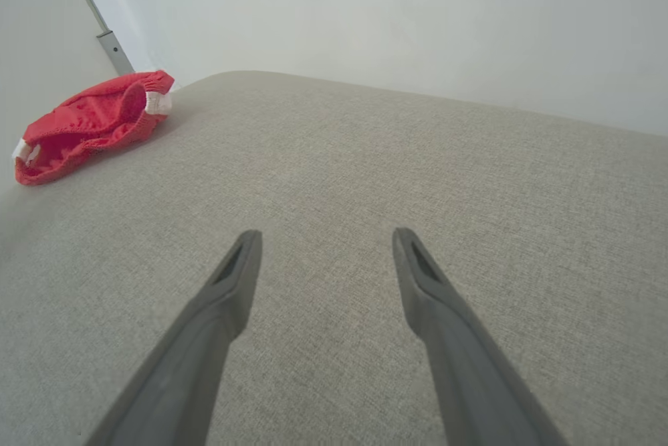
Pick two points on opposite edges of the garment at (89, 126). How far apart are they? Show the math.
True span ≈ 19.1 cm
Edge pixels: (14, 159), (170, 91)
Span in pixels = √((170 - 14)² + (159 - 91)²) = 170 px
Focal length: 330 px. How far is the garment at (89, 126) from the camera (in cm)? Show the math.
Distance from the camera = focal length × true span / span in pixels = 330 × 19.1 / 170 = 37.1 cm
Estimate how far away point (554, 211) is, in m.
0.200
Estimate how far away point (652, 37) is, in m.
0.326
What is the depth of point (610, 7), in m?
0.333
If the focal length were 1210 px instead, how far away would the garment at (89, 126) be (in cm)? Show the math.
Distance from the camera = focal length × true span / span in pixels = 1210 × 19.1 / 170 = 135.9 cm
